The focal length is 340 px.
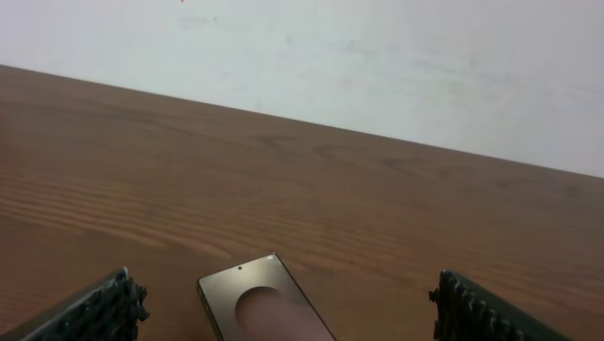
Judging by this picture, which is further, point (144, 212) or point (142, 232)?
point (144, 212)

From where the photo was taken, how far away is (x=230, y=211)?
1.226 feet

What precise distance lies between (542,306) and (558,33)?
17.69 inches

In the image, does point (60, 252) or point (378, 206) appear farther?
point (378, 206)

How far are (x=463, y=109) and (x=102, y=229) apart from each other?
59.6 cm

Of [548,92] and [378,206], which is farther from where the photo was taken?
[548,92]

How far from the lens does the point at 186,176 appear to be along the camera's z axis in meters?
0.412

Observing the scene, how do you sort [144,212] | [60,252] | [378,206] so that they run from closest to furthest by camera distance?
[60,252]
[144,212]
[378,206]

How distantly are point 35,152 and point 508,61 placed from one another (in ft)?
2.331

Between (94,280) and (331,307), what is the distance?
198 millimetres

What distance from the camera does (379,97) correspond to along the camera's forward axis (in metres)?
0.607

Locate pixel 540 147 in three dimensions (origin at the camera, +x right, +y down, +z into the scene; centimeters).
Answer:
(46.3, -4.6, 65.8)

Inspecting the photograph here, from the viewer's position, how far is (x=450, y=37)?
0.554 m

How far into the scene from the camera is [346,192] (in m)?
0.450

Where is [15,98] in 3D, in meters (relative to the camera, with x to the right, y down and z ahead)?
(-0.430, -0.108, 0.492)

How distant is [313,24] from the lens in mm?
546

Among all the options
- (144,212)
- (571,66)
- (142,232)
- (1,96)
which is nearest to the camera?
(142,232)

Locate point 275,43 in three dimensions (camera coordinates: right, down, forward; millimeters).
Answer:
(-45, -212, 561)

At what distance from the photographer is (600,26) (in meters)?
0.544

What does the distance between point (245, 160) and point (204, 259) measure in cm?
18.8

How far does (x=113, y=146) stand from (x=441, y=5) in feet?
1.729

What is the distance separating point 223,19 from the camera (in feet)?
1.781

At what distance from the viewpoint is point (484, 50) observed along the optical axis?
1.851 feet
